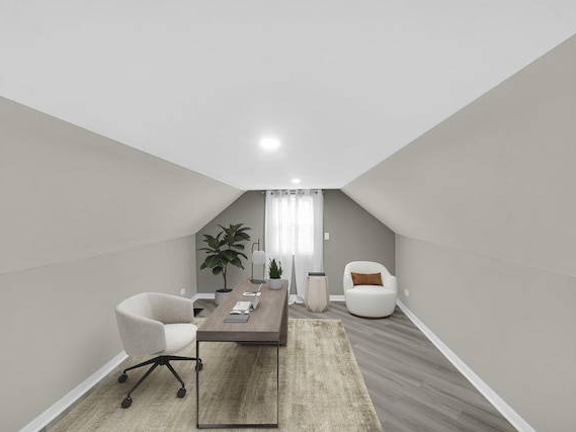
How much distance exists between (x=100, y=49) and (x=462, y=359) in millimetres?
3897

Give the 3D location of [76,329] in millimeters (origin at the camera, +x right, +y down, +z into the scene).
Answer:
(-1930, 1034, 2809)

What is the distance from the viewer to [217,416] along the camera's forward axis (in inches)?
99.0

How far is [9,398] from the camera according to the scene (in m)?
2.15

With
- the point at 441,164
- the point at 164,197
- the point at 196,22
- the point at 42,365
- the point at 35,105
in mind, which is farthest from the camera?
the point at 164,197

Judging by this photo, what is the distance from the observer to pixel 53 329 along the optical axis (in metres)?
2.56

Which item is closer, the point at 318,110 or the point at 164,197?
the point at 318,110

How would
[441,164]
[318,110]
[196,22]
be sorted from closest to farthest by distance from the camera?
[196,22] → [318,110] → [441,164]

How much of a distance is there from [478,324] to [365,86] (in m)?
2.79

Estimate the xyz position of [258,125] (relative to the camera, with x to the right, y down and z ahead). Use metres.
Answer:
(-0.17, -0.51, 1.76)

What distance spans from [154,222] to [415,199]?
9.50 feet

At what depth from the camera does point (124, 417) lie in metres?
2.49

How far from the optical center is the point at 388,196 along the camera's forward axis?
3590mm

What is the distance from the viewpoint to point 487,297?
9.33ft

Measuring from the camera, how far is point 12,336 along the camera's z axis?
2.21 metres

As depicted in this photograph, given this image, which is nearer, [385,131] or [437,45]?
[437,45]

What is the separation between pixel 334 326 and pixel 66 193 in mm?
3783

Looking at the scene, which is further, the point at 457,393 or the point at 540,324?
the point at 457,393

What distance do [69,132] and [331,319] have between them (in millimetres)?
4352

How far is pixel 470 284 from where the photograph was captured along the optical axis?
124 inches

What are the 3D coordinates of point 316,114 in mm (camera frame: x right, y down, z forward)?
(145, -518, 1578)

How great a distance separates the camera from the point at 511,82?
3.30ft

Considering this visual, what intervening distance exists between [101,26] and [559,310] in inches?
111
